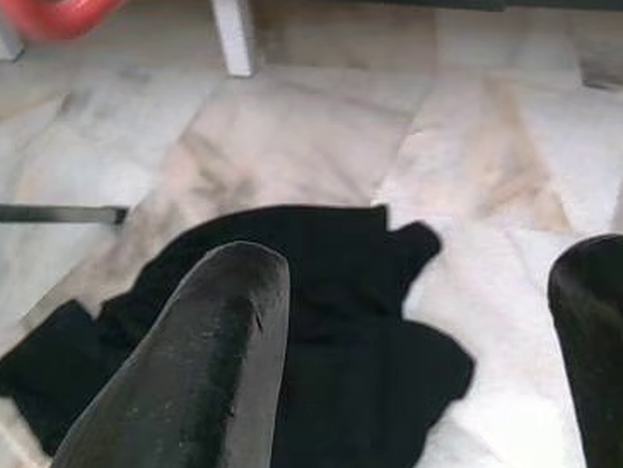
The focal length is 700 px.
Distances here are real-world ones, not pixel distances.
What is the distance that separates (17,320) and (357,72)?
59.6 centimetres

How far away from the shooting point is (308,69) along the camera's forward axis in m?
1.091

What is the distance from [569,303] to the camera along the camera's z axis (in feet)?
0.305

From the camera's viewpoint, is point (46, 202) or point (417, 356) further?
point (46, 202)

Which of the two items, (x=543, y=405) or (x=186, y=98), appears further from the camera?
(x=186, y=98)

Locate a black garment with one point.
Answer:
[294,366]

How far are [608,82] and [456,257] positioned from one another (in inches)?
16.12

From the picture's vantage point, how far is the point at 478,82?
1045 millimetres

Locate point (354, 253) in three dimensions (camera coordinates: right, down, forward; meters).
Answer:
(0.055, 0.024, 0.868)

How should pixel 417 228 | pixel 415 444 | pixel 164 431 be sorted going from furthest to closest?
pixel 417 228
pixel 415 444
pixel 164 431

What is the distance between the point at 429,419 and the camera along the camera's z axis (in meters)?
0.743

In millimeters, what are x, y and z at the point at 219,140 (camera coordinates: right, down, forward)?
(-133, -137, 1021)

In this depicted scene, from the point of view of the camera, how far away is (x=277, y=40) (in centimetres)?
113.5

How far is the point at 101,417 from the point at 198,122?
3.305ft

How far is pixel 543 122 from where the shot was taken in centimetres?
98.9

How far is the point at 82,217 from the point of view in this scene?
0.854 m

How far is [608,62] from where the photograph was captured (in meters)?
1.049

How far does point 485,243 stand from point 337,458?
0.340 meters
